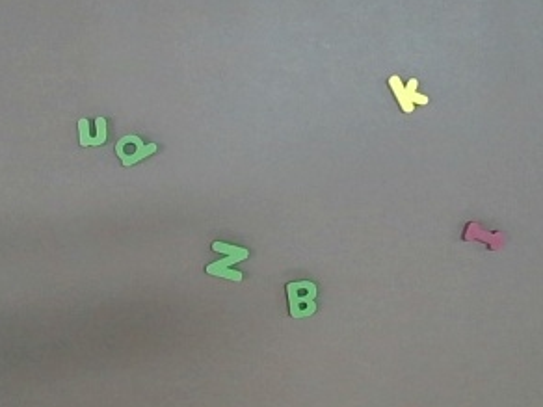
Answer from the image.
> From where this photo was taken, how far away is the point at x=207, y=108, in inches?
approx. 23.7 inches
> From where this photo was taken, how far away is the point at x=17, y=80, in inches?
approx. 23.3 inches
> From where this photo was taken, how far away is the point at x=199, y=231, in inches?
approx. 24.2 inches
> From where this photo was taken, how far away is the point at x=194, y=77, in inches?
approx. 23.6 inches
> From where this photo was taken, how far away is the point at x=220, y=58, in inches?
approx. 23.5 inches
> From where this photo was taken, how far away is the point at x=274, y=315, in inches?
approx. 24.7 inches
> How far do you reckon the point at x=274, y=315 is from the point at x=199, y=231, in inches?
approx. 3.8 inches
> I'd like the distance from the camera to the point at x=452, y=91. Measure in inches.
approx. 24.0 inches
